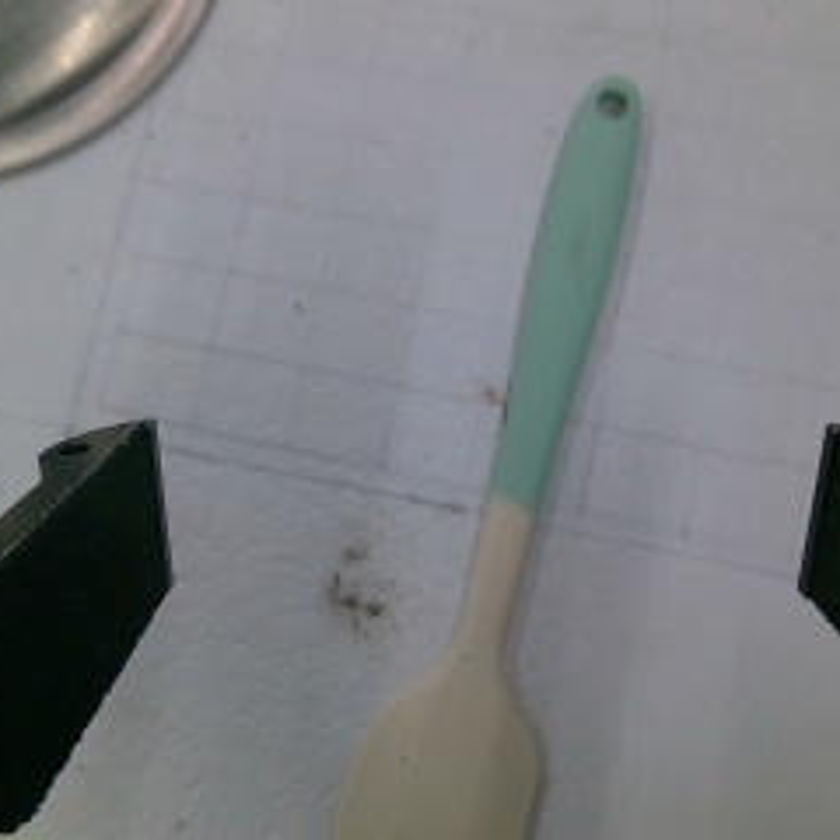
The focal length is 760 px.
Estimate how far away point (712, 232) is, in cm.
18.1
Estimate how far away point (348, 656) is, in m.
0.18
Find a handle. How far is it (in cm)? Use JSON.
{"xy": [582, 222], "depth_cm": 18.3}
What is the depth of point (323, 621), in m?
0.18
